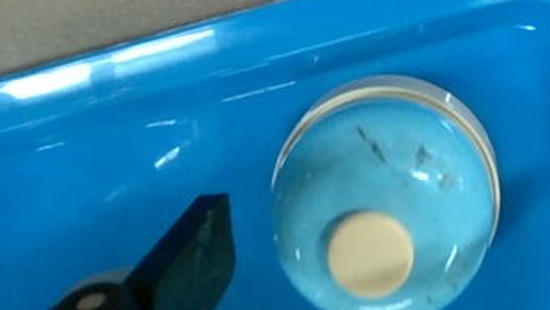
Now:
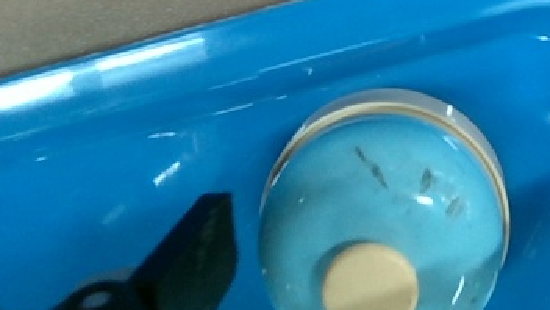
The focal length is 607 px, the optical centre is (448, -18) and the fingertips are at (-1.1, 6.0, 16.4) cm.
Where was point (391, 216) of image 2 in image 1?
[389, 188]
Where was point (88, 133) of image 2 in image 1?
[101, 120]
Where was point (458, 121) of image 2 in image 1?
[454, 105]
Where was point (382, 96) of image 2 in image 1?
[382, 81]
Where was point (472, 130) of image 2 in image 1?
[466, 113]
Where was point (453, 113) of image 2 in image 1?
[451, 99]
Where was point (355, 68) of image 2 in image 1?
[358, 55]
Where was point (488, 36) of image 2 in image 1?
[480, 26]
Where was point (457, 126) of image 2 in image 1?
[451, 109]
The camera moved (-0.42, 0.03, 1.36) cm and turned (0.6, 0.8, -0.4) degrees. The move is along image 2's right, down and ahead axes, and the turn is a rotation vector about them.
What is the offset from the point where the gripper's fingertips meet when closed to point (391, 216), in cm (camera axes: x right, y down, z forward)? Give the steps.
Match in image 1: (389, 188)
Lens distortion: small
Without the rotation = (389, 188) rotated by (-0.6, -0.8, 0.4) degrees = (379, 195)
Shift in y = 195 - 216 = -21 px
Pixels from centre = 195 - (-18) = 213 px
Depth = (focal length · move down - pixels from centre · move ahead) / shift = (607 · 0.03 - 213 · 1.36) / (-21) = (18.21 - 289.68) / (-21) = -271.47 / (-21) = 12.9 cm
Right of the camera = (x - centre x) · depth / focal length = (391 - 448) · 12.9 / 607 = -1.2 cm
Down from the camera = (y - centre y) · depth / focal length = (216 - (-18)) · 12.9 / 607 = 5.0 cm
From the fingertips = (right, down, depth) - fingertips = (-1.2, 5.0, 12.9) - (-1.1, 6.0, 16.4) = (-0.1, -1.0, -3.5) cm
Between the fingers? maybe
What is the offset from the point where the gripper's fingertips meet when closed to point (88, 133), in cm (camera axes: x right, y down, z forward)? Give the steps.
Match in image 1: (101, 120)
Lens distortion: small
Without the rotation = (101, 120) rotated by (-0.6, -0.8, 0.4) degrees = (88, 125)
Shift in y = 125 - 133 = -8 px, too small to triangulate
Depth ≈ 15.8 cm
Right of the camera = (x - centre x) · depth / focal length = (88 - 448) · 15.8 / 607 = -9.4 cm
Down from the camera = (y - centre y) · depth / focal length = (133 - (-18)) · 15.8 / 607 = 3.9 cm
From the fingertips = (right, down, depth) - fingertips = (-9.4, 3.9, 15.8) - (-1.1, 6.0, 16.4) = (-8.3, -2.1, -0.6) cm
Between the fingers? no
